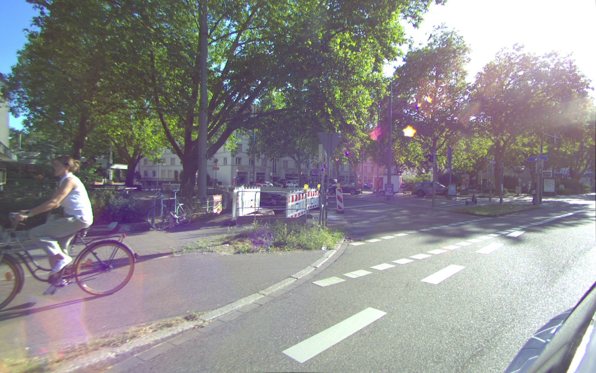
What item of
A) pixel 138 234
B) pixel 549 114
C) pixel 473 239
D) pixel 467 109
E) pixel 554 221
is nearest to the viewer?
pixel 138 234

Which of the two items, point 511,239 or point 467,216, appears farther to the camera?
point 467,216

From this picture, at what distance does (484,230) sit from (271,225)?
21.6 feet

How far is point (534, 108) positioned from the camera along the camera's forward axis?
3149 centimetres

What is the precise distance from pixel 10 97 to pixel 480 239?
44156mm

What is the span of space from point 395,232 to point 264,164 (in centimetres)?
6730

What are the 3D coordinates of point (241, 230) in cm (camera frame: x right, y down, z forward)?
(-132, 115, 774)

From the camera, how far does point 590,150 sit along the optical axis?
205 ft

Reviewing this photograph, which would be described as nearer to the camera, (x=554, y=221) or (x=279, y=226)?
(x=279, y=226)

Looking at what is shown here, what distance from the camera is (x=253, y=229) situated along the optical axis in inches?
311

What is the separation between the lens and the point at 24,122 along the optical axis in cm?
2231

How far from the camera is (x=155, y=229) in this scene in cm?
821

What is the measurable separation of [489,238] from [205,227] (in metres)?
7.80

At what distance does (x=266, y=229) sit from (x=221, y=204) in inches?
264

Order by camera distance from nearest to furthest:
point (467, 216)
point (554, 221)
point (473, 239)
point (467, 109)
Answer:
point (473, 239)
point (554, 221)
point (467, 216)
point (467, 109)

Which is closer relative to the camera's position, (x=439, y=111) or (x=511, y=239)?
(x=511, y=239)

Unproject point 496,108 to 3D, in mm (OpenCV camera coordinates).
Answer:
(22325, -7895, 33897)

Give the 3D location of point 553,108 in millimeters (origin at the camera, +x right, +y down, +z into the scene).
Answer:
(26022, -7184, 30960)

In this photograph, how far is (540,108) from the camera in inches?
1249

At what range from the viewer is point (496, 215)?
1384 cm

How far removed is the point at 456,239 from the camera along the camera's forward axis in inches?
317

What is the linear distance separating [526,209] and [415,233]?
12297mm

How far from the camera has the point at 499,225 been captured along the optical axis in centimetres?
1055
